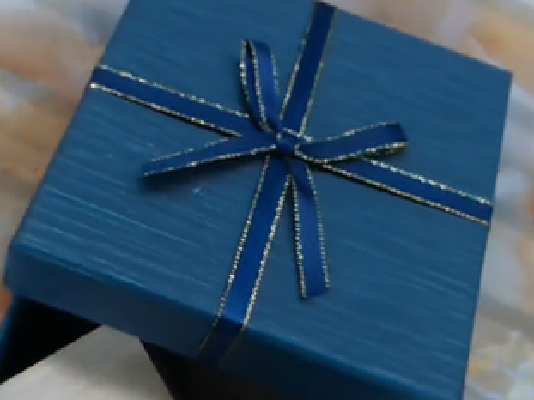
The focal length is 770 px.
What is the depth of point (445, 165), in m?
0.281
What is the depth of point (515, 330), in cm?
34.2
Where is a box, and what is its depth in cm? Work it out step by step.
Position in the image: (134, 256)
Edges: (76, 115), (482, 265)
Span in pixels = √((482 - 76)² + (265 - 115)²) = 433 px
True span ≈ 14.8 cm
Depth = focal length · true span / span in pixels = 770 · 14.8 / 433 = 26.3 cm
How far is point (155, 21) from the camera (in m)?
0.287
